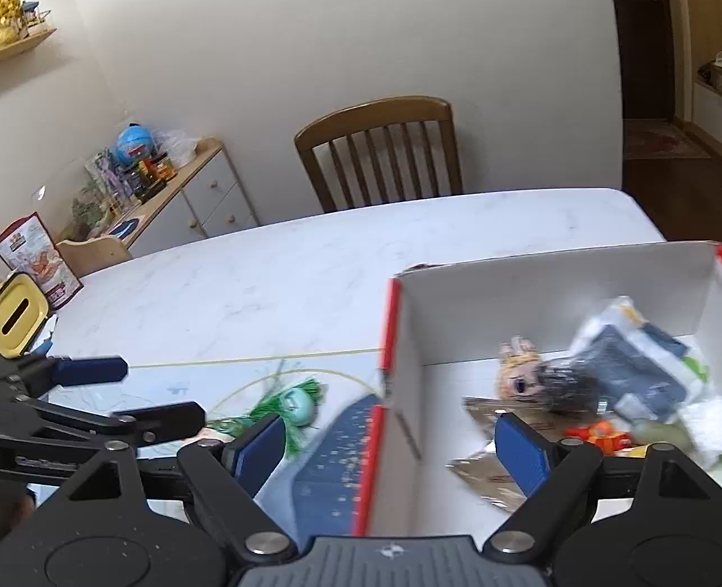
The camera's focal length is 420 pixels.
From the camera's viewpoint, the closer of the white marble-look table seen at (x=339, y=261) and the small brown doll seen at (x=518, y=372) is the small brown doll.
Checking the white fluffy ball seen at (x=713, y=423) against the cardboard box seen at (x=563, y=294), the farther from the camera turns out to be the cardboard box.
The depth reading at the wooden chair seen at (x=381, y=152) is 121.0 cm.
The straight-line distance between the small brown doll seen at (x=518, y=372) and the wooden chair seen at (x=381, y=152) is 102.3 cm.
